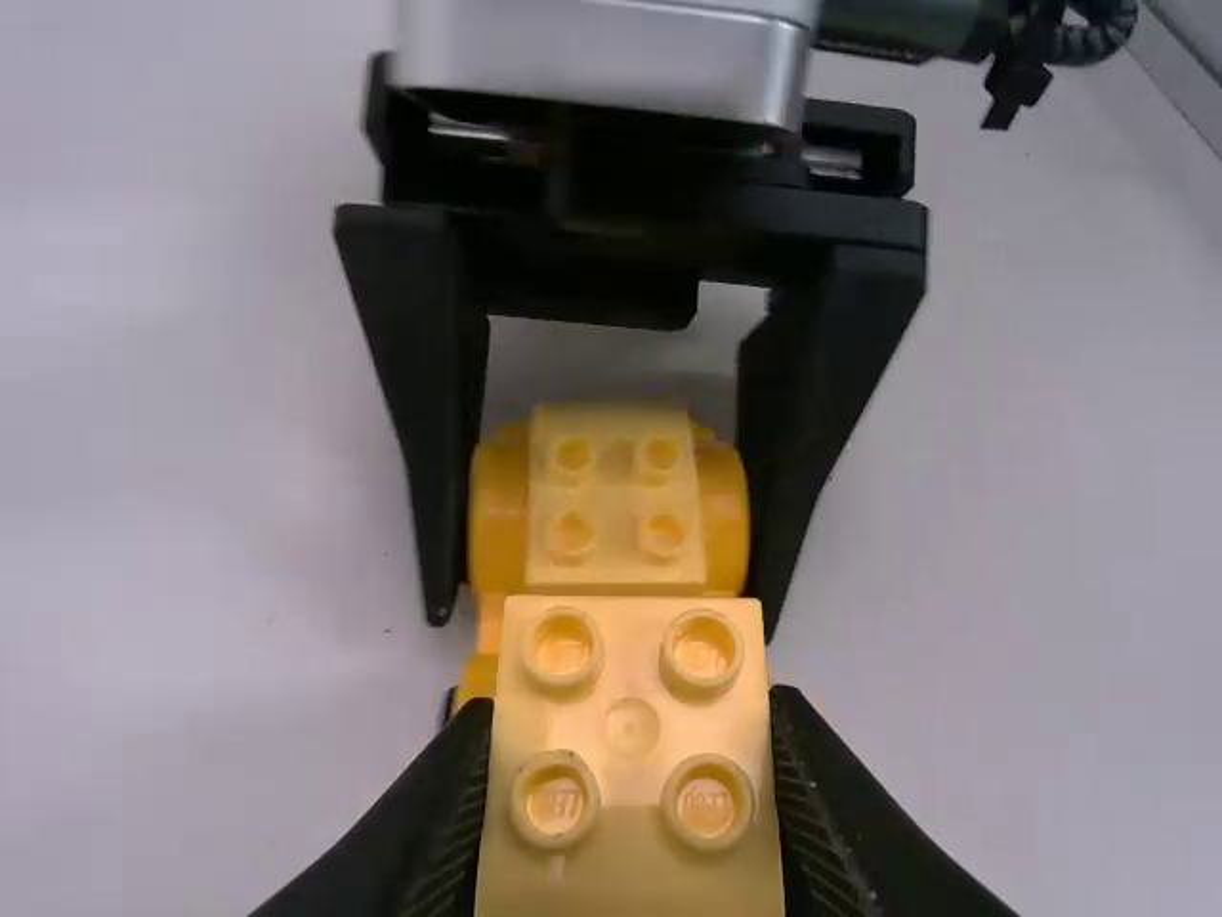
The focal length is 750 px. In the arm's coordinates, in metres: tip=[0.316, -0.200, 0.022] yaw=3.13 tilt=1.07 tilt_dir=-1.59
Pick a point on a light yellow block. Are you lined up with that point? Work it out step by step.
Light yellow block: at (631, 734)
Going straight down, the gripper lands at: (631, 736)
Gap right in the picture ≈ 0.000 m
Gap up in the picture ≈ -0.003 m
Picture right, in the arm's axes = (cos(yaw), sin(yaw)) = (cos(3.13), sin(3.13)) = (-1.000, 0.012)
Picture up, in the arm's axes = (-sin(yaw), cos(yaw)) = (-0.012, -1.000)
Move = gap right × picture right + gap up × picture up = 0.000 × (-1.000, 0.012) + (-0.003) × (-0.012, -1.000) = (0.000, 0.003) m
Target = tip + move = (0.316, -0.200) + (0.000, 0.003) = (0.316, -0.197) m
Distance to move = √(0.000² + 0.003²) = 0.003 m
Lined up (within 0.02 m)? 0.003 < 0.02, so yes
